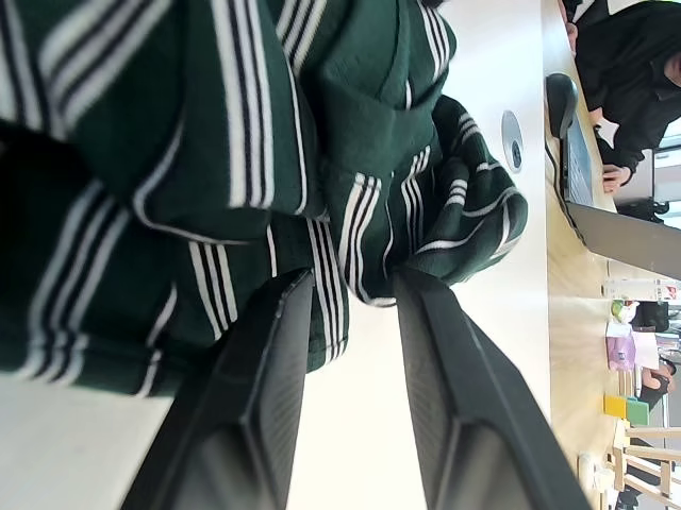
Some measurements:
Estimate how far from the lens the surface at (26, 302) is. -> Estimated at 63 mm.
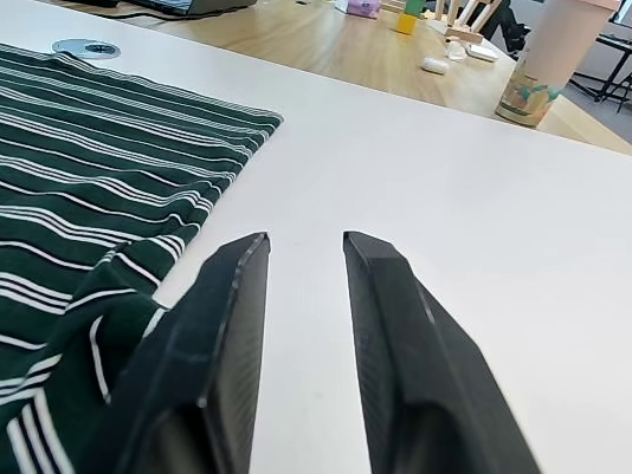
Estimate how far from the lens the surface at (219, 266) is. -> Estimated at 77 mm.
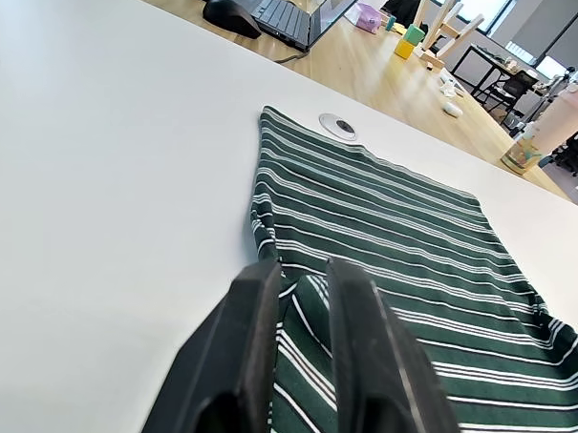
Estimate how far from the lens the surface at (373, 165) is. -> Estimated at 370 mm.
